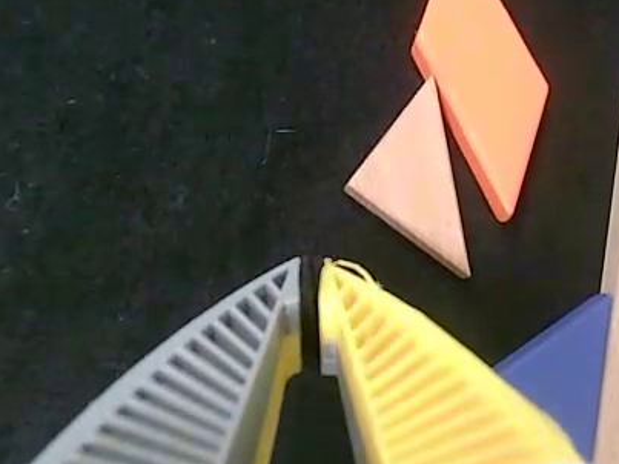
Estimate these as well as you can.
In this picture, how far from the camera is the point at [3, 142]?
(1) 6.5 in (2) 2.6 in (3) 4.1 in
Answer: 1
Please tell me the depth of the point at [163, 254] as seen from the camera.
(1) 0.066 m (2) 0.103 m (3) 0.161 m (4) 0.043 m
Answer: 3
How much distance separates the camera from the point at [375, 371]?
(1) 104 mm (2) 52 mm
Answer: 1
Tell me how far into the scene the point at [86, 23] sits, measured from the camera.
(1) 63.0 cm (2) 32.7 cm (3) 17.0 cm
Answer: 3
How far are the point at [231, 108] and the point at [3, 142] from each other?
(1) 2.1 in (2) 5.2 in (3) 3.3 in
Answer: 1
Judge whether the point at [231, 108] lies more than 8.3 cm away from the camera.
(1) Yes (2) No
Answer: 1
